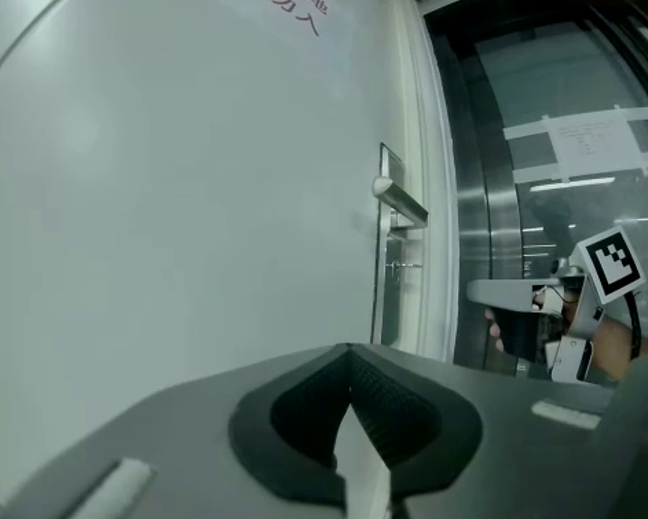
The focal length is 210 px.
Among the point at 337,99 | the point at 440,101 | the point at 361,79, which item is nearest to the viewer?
the point at 337,99

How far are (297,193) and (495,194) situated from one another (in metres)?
0.676

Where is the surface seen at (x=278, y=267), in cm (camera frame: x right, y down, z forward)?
(-4.1, 0.8, 18.7)

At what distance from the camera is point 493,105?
50.8cm

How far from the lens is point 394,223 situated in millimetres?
292

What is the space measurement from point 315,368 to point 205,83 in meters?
0.218

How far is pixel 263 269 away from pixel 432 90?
588 mm

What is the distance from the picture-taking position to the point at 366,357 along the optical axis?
0.094 m

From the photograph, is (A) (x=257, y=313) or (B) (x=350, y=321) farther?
(B) (x=350, y=321)

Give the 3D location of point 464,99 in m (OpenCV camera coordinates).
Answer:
(0.516, -0.603, 0.543)

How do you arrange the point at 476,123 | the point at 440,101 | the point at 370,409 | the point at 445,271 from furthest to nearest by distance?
the point at 476,123
the point at 440,101
the point at 445,271
the point at 370,409

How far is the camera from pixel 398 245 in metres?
0.310

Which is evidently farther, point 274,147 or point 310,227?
point 310,227

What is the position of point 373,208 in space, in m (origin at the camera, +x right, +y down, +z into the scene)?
(0.070, -0.073, 0.283)

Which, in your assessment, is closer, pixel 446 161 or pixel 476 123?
pixel 446 161

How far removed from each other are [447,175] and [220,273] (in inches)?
17.83

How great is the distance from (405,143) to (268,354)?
42.0 cm

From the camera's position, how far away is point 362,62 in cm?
26.6

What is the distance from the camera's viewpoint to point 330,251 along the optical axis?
229 mm

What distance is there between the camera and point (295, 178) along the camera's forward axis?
19.5cm

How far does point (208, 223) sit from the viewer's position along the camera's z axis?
145 mm

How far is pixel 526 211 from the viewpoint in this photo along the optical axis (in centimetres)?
45.5
